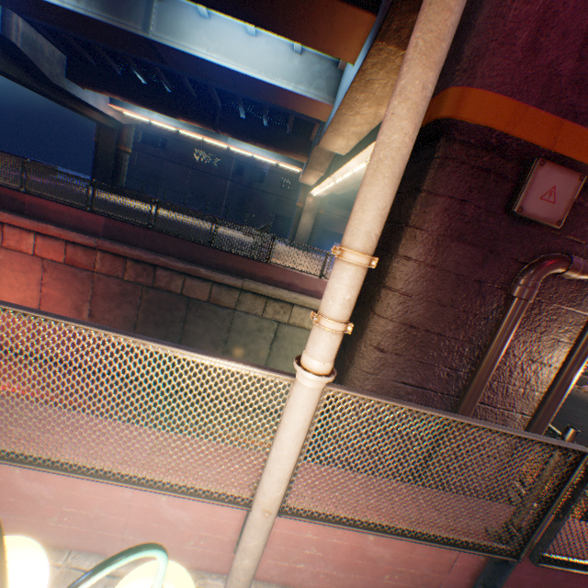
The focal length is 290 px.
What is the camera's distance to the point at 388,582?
9.27 feet

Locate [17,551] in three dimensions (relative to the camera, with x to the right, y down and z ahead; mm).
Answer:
(-795, 742, 846)

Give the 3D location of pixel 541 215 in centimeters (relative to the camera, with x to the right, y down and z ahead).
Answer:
(279, -88, 331)

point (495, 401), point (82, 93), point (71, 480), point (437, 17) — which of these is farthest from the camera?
point (82, 93)

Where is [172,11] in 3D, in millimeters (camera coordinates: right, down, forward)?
(-4386, -10180, 10594)

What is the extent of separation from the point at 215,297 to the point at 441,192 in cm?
1084

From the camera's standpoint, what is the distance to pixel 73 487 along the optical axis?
2.38 meters

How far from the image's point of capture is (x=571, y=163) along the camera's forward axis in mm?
3307

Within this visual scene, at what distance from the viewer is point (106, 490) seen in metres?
2.40

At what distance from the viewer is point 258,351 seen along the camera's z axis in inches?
537

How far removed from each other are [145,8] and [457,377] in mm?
15119

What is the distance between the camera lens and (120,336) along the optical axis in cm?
184

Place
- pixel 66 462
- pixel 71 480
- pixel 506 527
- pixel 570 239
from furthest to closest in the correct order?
pixel 570 239, pixel 506 527, pixel 71 480, pixel 66 462

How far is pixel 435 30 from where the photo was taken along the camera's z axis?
143 centimetres

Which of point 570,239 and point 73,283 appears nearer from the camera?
point 570,239

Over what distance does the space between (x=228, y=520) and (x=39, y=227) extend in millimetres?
13942

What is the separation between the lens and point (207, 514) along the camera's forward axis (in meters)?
2.52

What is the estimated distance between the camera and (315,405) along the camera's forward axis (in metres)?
1.97

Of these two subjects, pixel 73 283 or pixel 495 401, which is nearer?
pixel 495 401

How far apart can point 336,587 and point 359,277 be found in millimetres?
3100

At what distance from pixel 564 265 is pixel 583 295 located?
878 mm

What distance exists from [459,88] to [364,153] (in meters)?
8.73

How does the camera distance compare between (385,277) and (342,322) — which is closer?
(342,322)
